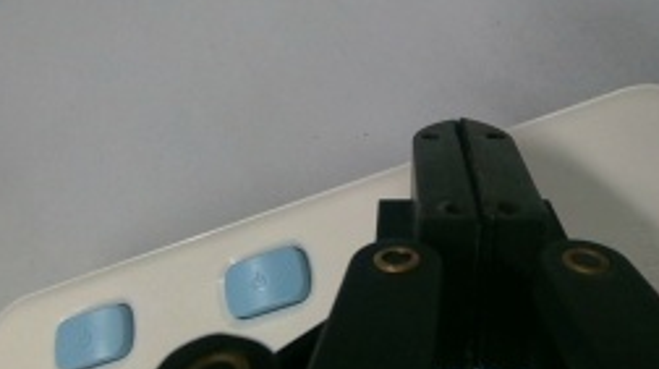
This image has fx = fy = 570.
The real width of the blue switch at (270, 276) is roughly 0.4 inches.
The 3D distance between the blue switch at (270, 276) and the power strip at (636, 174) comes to 2.9 inches.
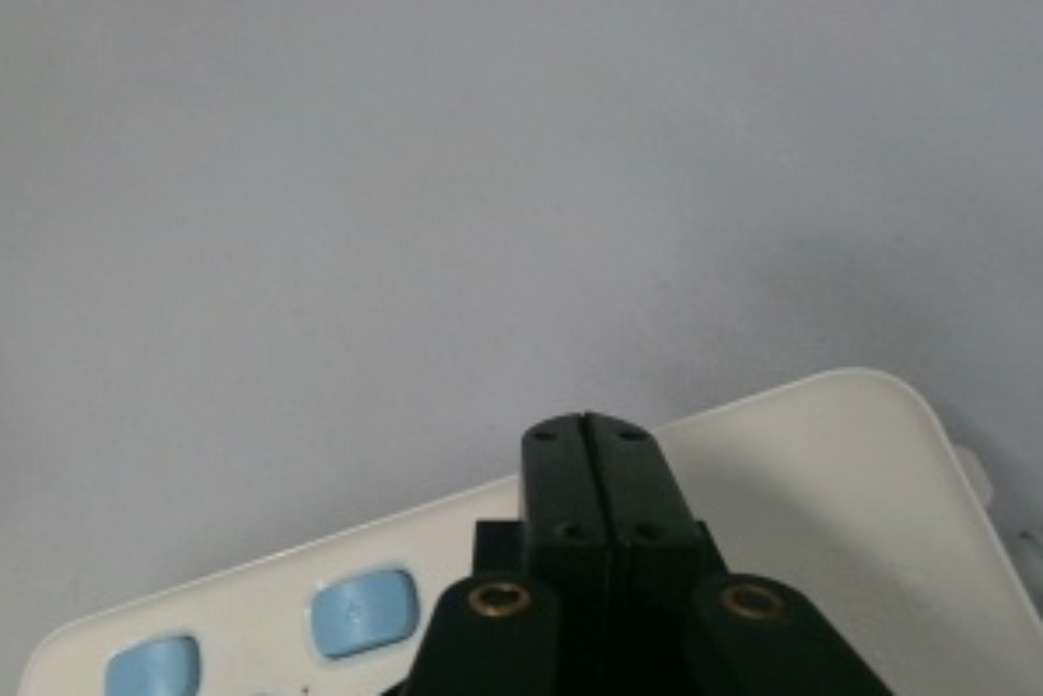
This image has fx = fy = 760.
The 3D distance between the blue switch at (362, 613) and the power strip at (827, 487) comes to 2.9 inches.
